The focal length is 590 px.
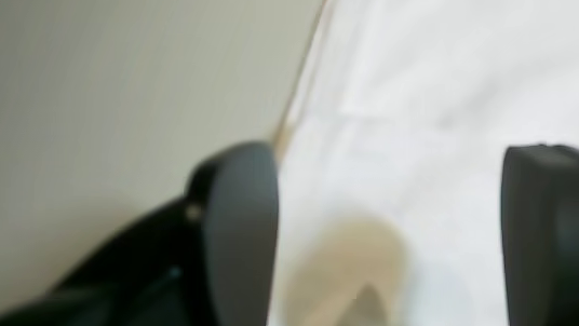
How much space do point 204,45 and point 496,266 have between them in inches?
5.01

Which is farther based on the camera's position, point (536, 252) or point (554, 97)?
point (554, 97)

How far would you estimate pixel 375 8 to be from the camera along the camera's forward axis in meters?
0.203

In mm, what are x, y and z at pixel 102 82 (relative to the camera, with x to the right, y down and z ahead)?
(-63, -27, 223)

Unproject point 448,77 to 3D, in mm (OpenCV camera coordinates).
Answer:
(50, -27, 180)

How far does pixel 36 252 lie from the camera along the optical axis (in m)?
0.195

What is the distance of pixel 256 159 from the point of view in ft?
0.368

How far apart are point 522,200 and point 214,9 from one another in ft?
0.512

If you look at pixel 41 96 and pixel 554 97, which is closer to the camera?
pixel 554 97

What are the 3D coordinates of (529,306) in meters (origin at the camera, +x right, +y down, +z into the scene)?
(0.039, 0.023, 0.088)

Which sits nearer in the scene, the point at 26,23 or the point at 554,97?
the point at 554,97

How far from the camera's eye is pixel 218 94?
20.4 centimetres

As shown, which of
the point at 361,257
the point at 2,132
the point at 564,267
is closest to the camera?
the point at 564,267

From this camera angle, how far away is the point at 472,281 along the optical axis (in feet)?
0.483

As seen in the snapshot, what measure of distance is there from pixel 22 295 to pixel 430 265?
12.1 centimetres

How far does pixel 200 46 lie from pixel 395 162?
0.086 m

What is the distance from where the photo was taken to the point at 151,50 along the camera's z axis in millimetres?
224

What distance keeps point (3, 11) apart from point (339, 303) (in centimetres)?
18.7

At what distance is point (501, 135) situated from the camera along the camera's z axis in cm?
16.5

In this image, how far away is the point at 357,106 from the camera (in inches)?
7.29

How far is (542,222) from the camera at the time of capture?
0.084 m

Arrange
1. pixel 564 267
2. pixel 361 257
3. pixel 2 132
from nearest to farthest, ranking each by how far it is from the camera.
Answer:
pixel 564 267, pixel 361 257, pixel 2 132

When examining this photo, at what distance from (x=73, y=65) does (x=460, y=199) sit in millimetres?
149
